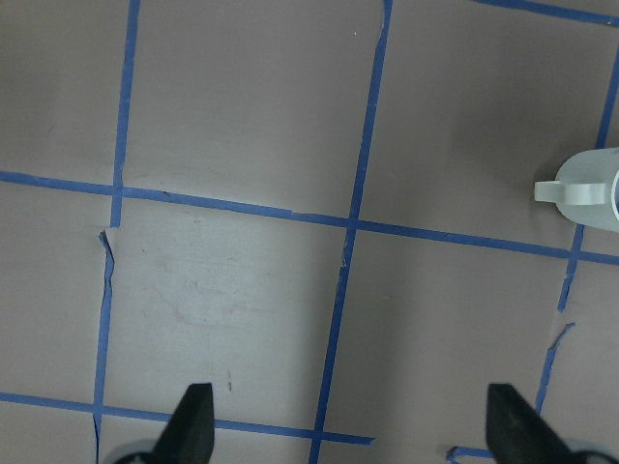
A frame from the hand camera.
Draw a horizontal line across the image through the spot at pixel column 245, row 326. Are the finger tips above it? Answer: no
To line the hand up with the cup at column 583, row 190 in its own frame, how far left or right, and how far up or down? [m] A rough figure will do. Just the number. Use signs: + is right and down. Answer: [0.22, -0.07]
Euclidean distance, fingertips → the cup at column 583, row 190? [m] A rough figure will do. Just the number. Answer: 0.33
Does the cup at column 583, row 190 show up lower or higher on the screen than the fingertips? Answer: higher
